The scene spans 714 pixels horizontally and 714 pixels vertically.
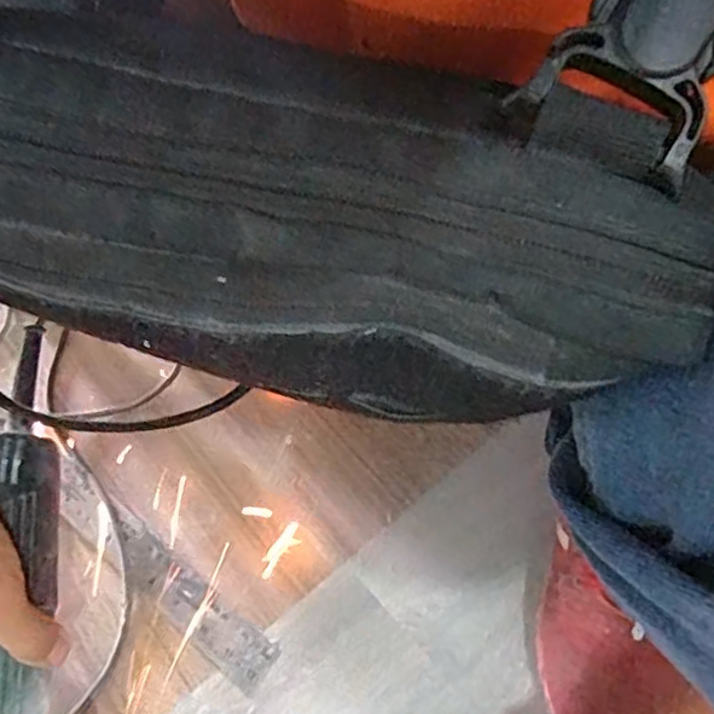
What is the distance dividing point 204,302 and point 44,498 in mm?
297

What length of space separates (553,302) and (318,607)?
41.7cm

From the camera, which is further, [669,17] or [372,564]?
[372,564]

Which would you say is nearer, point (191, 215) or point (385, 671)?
point (191, 215)

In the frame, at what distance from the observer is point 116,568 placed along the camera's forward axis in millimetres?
534

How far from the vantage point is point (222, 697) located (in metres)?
0.49

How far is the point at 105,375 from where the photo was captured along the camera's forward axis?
62.0 centimetres

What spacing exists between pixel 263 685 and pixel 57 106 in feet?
1.40

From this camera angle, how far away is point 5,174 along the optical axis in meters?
0.18

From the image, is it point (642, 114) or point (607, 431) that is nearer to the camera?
point (642, 114)

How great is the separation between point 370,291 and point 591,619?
1.214ft

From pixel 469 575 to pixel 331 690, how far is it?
4.90 inches

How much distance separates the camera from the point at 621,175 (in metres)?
0.15

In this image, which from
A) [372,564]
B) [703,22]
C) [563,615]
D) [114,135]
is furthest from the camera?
[372,564]

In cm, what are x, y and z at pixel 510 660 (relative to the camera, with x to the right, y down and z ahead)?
(10.2, 20.4, 50.2)

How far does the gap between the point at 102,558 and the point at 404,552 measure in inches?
8.85

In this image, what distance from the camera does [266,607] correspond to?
52.0 centimetres

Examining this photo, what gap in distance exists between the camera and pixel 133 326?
7.63 inches

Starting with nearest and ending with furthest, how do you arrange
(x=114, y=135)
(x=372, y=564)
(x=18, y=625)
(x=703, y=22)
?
(x=703, y=22) → (x=114, y=135) → (x=18, y=625) → (x=372, y=564)

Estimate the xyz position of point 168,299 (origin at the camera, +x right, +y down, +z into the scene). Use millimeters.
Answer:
(-49, -15, 187)

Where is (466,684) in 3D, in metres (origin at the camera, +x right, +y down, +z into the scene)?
(0.072, 0.218, 0.496)

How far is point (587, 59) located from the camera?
14.6 cm

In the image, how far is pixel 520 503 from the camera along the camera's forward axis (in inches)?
21.93
